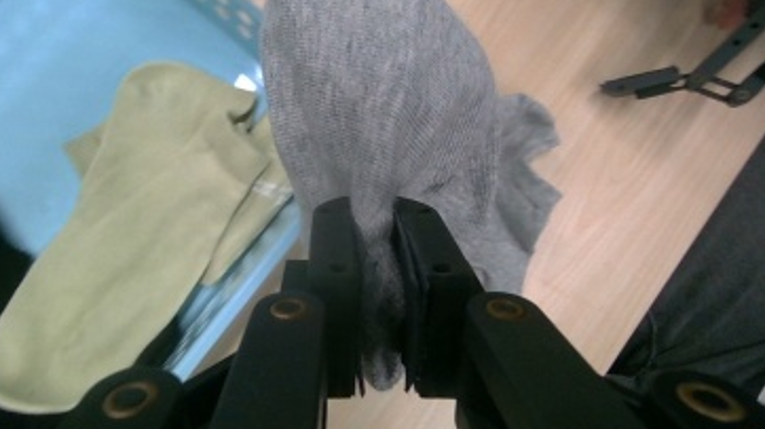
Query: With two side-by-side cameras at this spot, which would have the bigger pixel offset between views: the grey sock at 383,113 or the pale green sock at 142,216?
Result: The grey sock.
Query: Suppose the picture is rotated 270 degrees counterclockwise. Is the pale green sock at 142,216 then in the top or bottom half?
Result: Top.
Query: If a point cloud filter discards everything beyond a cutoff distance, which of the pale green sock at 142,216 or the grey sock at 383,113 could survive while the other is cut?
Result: The grey sock.
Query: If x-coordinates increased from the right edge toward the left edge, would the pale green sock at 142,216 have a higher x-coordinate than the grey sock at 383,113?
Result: Yes.
